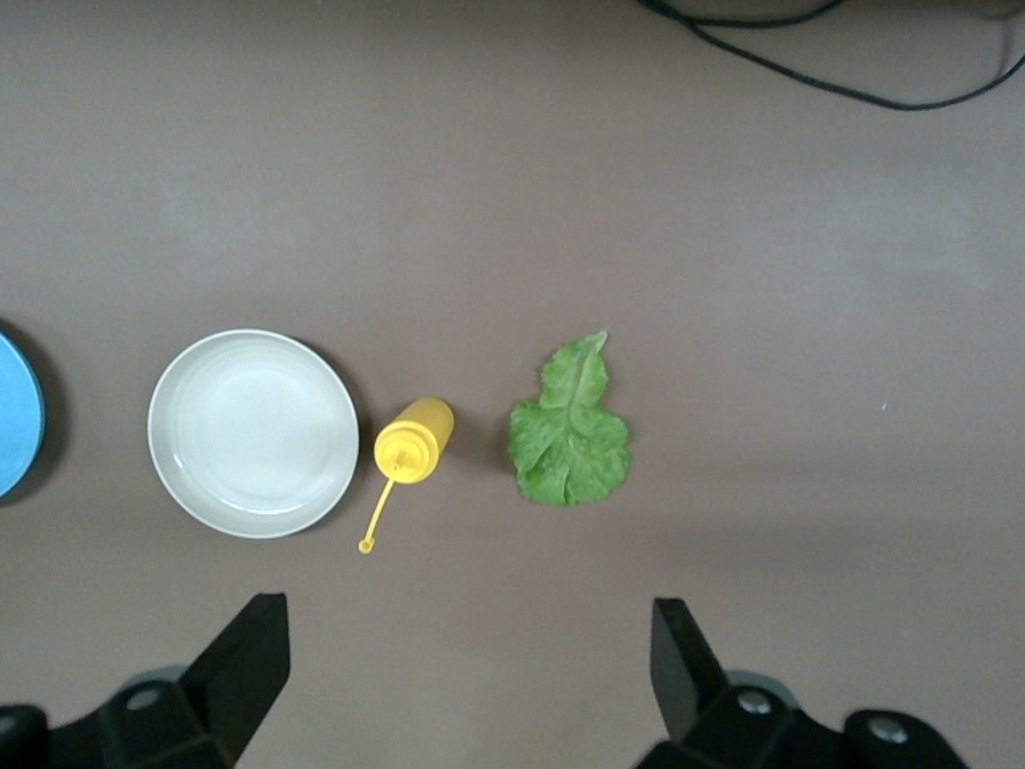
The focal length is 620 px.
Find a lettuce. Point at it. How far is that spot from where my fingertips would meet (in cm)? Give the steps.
Where the fingertips would meet: pixel (475, 612), depth: about 16.4 cm
Lettuce: pixel (569, 431), depth: about 57.9 cm
Ahead = object depth - fingertip depth = 57.9 - 16.4 = 41.5 cm
Right of the fingertips: about 6.0 cm
Down from the fingertips: about -1.8 cm
Straight-line distance = sqrt(ahead^2 + right^2 + down^2) = sqrt(41.5^2 + 6.0^2 + (-1.8)^2) = 42.0 cm
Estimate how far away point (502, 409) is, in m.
0.597
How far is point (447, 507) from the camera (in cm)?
61.0
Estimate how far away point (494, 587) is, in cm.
61.9
